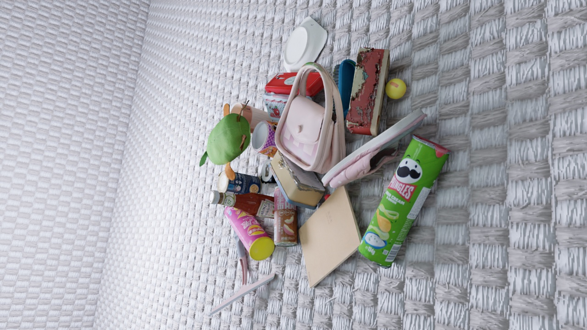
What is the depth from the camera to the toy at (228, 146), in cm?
115.6
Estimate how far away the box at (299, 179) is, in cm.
100.5
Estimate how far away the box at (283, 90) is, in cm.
112.1
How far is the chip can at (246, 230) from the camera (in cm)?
117.3
